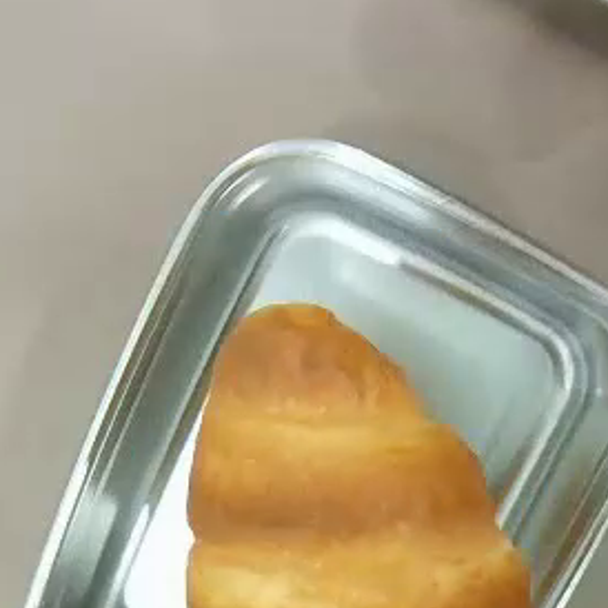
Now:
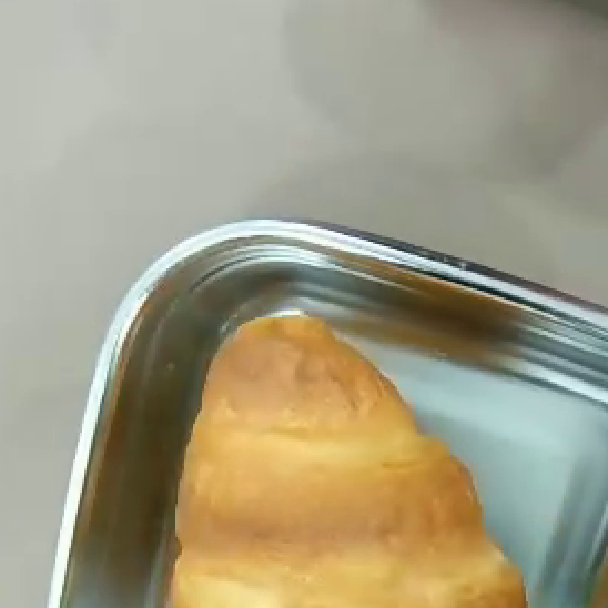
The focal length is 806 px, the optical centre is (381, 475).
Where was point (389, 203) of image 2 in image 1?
[409, 158]
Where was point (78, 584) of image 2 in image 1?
[124, 381]
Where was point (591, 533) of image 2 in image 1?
[520, 441]
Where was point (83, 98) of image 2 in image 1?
[190, 34]
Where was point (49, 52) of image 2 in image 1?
out of view
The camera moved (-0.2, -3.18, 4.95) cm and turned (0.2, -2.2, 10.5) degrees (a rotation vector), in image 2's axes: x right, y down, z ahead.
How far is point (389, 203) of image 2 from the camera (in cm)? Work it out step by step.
Same point in image 1: (409, 158)
Lens distortion: too large to triangulate
Estimated depth ~ 17.6 cm
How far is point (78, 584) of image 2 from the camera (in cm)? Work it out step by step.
Same point in image 1: (124, 381)
Lens distortion: too large to triangulate
Estimated depth ~ 14.3 cm
